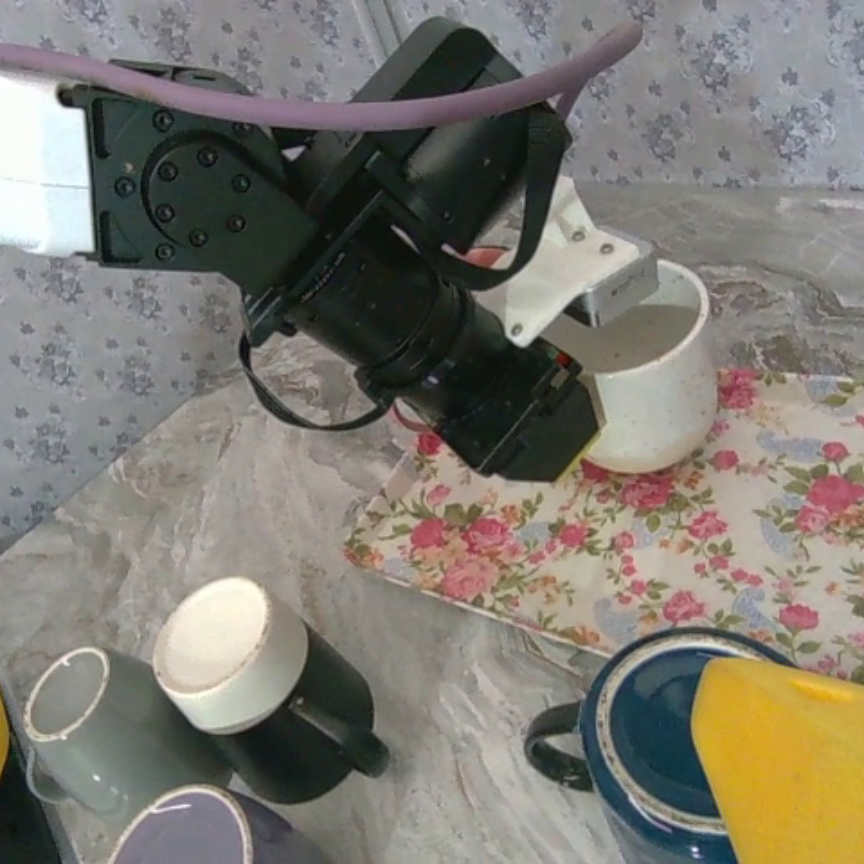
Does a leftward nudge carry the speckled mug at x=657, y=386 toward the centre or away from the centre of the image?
toward the centre
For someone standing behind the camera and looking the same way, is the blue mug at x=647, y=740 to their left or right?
right
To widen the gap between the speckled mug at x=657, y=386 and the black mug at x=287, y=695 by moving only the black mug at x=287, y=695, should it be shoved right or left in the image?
left
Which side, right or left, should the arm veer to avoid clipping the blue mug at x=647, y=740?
left
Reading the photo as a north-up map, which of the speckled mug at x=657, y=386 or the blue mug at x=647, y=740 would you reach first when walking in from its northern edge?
the speckled mug
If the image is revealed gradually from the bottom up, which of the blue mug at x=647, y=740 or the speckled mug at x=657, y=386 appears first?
the blue mug
